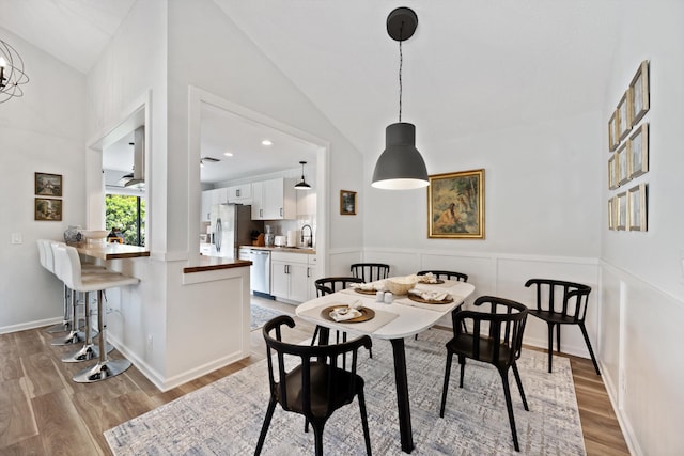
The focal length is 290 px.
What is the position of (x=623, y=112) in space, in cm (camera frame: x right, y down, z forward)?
(181, -74, 184)

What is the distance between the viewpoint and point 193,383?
2.29m

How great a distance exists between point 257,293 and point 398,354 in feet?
13.8

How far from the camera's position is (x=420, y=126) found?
352cm

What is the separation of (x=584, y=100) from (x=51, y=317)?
6466 mm

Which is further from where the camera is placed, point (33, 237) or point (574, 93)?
point (33, 237)

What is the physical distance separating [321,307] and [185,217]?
133 cm

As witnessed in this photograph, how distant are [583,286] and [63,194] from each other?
5.99m

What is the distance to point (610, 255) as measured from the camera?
2.28 metres

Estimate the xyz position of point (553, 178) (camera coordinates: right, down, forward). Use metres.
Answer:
(2.16, -0.50, 2.94)

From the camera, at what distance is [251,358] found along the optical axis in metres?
2.73

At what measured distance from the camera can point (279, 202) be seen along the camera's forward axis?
18.0 ft

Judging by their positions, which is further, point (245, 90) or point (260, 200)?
point (260, 200)

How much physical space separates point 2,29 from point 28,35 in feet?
0.78

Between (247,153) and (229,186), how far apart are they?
9.89 ft

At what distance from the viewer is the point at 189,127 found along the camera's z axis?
2303 mm

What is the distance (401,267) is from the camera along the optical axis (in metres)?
4.02

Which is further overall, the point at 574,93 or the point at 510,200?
the point at 510,200

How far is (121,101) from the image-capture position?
114 inches

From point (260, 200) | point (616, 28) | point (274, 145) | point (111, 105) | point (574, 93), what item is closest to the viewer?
point (616, 28)

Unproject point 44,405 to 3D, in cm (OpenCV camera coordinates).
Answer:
(-206, 123, 199)

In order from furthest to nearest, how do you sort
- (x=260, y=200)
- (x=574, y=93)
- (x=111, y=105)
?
(x=260, y=200), (x=111, y=105), (x=574, y=93)

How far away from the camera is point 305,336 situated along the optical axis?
10.7 feet
